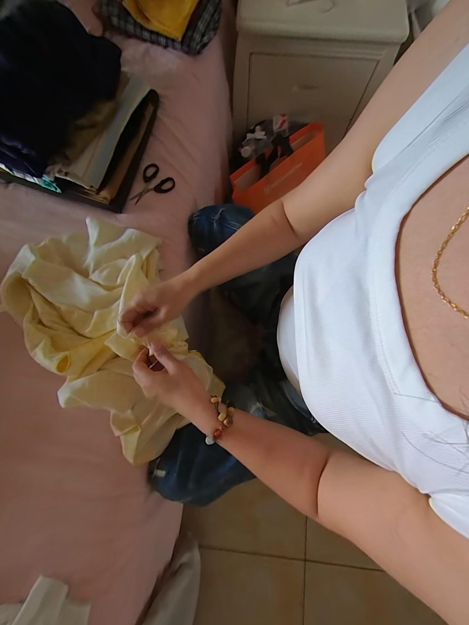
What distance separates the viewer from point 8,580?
0.31 m

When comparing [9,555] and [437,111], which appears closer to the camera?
[437,111]

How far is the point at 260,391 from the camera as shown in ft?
1.55

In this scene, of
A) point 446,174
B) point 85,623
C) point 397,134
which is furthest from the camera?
point 85,623

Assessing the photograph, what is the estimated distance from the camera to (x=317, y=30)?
75.3 centimetres

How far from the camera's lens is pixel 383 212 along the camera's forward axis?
0.566ft

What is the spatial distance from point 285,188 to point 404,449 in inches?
28.47

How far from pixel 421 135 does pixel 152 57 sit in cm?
72.3

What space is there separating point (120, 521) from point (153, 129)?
0.78 meters

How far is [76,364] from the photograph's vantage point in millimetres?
347

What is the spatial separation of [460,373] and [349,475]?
0.524ft

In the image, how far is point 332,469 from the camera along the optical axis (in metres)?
0.26

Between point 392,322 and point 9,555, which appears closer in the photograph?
point 392,322

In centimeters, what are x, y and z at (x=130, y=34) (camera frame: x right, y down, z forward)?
(-24.5, -65.8, 53.9)

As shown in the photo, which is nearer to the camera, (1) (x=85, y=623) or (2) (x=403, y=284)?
(2) (x=403, y=284)

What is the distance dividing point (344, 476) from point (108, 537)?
14.99 inches

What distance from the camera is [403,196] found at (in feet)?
0.52

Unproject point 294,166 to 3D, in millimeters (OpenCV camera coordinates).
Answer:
(177, -428, 667)

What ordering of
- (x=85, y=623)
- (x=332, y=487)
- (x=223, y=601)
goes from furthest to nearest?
(x=223, y=601) → (x=85, y=623) → (x=332, y=487)

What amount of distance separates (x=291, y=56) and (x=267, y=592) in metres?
1.69

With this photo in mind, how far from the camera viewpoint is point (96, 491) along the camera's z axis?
0.37 metres

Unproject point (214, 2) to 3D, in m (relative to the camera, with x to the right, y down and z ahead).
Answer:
(-0.049, -0.776, 0.571)

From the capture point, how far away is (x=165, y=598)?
0.42 metres
